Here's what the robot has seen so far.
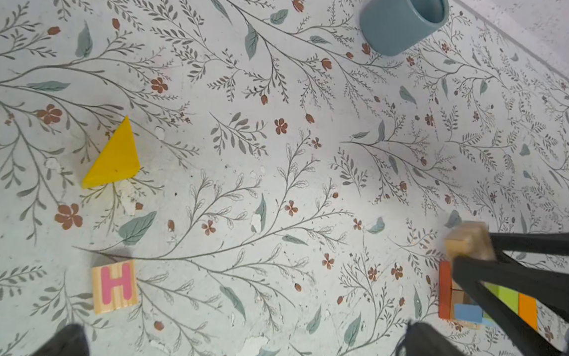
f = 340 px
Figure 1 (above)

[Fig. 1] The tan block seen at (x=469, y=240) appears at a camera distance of 22.9 cm.
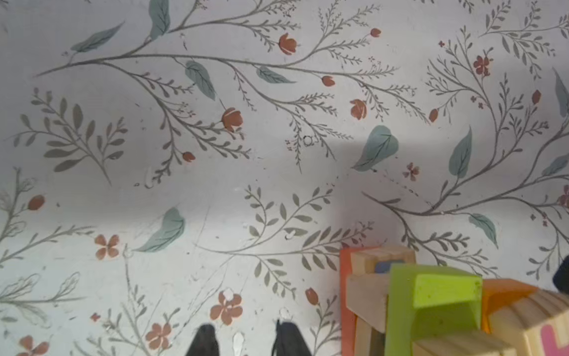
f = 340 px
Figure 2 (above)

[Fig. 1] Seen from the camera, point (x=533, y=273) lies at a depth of 19.5 cm.
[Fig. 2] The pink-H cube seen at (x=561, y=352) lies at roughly 12.9 cm from the camera.
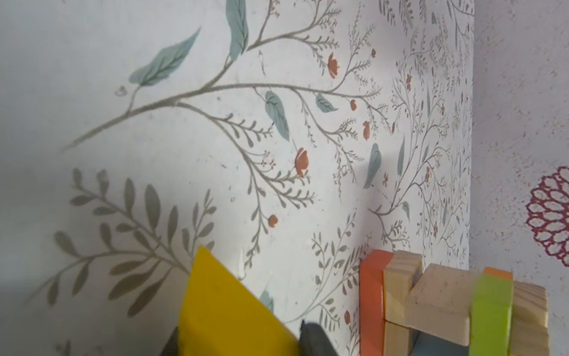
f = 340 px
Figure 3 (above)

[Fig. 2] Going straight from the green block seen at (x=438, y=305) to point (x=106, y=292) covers 14.7 cm.
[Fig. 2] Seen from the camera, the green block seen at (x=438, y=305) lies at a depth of 13.1 cm.
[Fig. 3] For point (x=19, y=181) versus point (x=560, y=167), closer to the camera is point (x=19, y=181).
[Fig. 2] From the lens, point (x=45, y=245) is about 15.4 cm away.
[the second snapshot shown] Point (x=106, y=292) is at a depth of 16.3 cm.
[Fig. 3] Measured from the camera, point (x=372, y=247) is 23.8 cm away.
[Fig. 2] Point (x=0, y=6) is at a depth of 14.6 cm.
